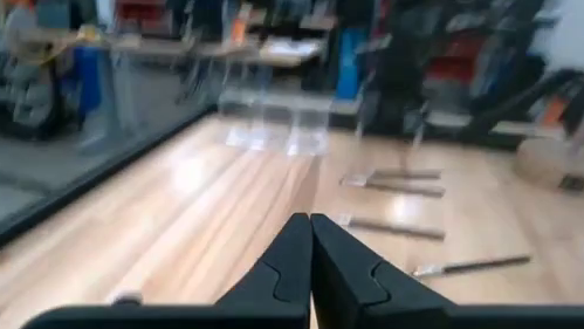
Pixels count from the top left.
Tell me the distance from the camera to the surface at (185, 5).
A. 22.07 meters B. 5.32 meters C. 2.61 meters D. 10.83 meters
C
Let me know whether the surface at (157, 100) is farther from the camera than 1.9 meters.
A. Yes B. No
A
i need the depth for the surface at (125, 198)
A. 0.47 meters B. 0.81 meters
A
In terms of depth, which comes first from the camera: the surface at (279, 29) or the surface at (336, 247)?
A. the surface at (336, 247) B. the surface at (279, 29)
A
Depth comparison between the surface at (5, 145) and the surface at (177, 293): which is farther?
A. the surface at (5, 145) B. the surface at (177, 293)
A
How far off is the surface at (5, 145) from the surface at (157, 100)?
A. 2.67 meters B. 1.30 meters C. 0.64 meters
B
